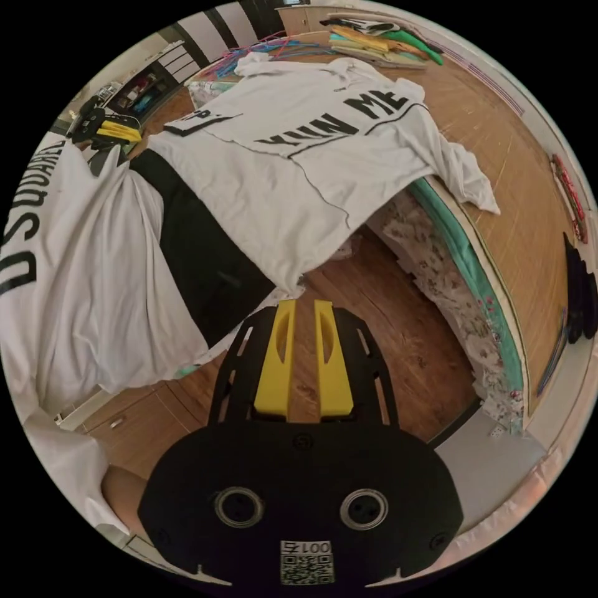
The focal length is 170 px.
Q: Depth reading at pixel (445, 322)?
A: 757 mm
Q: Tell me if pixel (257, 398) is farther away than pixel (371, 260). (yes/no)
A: no
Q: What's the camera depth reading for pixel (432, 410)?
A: 822 mm
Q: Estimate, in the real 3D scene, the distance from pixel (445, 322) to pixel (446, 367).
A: 291 mm
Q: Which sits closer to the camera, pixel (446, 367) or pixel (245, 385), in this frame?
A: pixel (245, 385)
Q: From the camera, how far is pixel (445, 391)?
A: 797 mm
